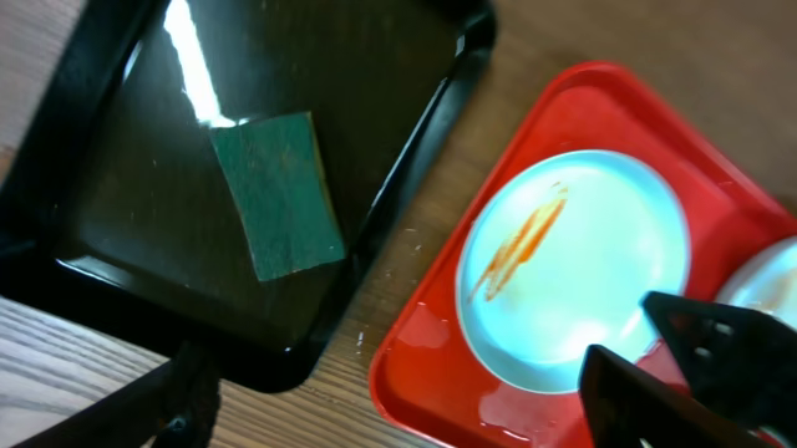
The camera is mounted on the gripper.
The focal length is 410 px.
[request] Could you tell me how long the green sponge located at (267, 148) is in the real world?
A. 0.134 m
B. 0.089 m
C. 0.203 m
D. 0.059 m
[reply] B. 0.089 m
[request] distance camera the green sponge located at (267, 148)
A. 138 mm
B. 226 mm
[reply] B. 226 mm
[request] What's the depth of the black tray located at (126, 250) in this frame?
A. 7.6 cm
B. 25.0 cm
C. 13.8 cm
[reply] B. 25.0 cm
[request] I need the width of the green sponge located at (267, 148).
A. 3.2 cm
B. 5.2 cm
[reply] B. 5.2 cm
